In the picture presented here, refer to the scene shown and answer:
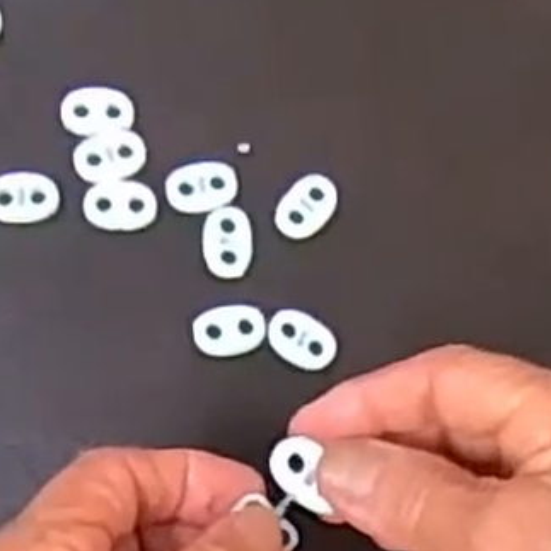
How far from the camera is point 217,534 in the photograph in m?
0.30

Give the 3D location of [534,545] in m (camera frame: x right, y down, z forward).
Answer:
(0.056, 0.058, 0.268)

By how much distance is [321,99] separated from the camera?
1.365 feet

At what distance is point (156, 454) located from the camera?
303mm

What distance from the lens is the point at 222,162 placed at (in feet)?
1.33

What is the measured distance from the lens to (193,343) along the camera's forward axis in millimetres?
396

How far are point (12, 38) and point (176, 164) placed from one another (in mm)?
66

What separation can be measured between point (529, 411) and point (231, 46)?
0.18 metres

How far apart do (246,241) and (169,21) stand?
0.08 metres

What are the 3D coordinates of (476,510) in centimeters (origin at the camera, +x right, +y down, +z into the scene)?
(4.5, 5.2, 27.5)

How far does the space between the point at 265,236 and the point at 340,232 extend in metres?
0.03

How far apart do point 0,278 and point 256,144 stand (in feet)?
0.30

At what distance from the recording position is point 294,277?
40.2cm

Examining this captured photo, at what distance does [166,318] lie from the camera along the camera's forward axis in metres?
0.40

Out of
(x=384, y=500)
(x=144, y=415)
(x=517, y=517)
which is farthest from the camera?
(x=144, y=415)

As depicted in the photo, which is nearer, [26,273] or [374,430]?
[374,430]

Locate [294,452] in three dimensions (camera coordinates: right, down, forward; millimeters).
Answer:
(5, 45, 318)

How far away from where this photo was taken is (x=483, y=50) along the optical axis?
16.88 inches

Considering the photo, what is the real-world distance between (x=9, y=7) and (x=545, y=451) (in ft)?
0.77

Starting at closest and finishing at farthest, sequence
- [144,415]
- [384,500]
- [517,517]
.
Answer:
[517,517]
[384,500]
[144,415]

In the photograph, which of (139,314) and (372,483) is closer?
(372,483)

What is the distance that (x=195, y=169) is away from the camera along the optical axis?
0.41 m
